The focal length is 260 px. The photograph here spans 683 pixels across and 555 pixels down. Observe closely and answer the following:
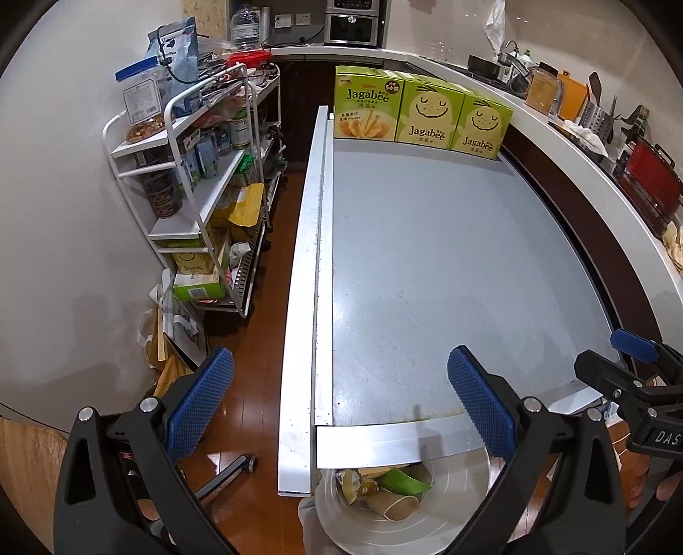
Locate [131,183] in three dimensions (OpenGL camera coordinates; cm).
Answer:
(-49.6, 22.7, -44.9)

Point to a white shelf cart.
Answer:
(192, 179)

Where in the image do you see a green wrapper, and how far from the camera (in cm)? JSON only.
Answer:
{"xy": [404, 480], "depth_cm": 37.5}

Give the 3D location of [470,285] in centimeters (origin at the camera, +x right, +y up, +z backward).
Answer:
(12.0, -0.6, -21.9)

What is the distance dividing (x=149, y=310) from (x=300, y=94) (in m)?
1.23

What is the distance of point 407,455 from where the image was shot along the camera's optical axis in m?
0.13

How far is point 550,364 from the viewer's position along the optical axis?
17.0cm

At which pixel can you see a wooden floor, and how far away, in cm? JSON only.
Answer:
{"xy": [252, 367], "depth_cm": 84.8}

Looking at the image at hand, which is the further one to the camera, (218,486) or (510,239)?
(218,486)

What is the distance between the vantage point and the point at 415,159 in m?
0.36

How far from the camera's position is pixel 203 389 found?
0.258 feet

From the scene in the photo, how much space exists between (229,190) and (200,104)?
39.7 centimetres

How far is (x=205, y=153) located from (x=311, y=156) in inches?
20.05

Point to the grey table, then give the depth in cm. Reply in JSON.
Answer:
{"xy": [448, 265], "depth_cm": 23.2}

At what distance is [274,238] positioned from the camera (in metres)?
1.20

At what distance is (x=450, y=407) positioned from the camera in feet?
0.51

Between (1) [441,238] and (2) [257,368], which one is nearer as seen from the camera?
(1) [441,238]

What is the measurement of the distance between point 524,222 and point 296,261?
30.4 centimetres

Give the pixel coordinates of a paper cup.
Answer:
(395,506)

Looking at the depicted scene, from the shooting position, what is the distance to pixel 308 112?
1.21 metres

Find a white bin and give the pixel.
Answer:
(453,508)

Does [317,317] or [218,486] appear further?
[218,486]

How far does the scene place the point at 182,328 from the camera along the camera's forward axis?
635mm
